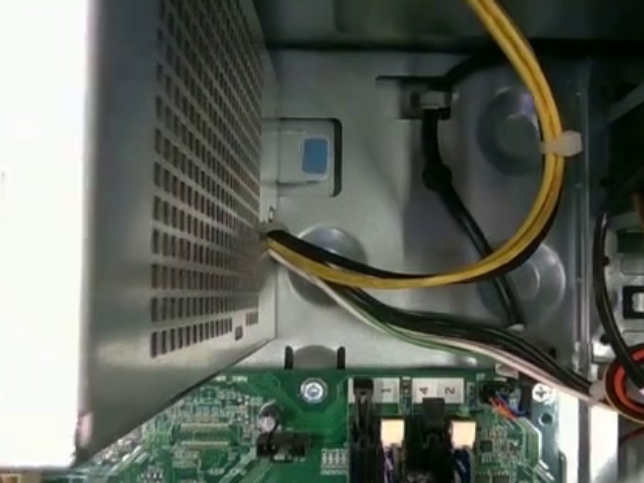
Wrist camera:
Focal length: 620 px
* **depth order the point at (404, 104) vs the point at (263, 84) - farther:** The point at (404, 104)
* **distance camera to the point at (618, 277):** 20 cm
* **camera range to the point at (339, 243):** 21 cm
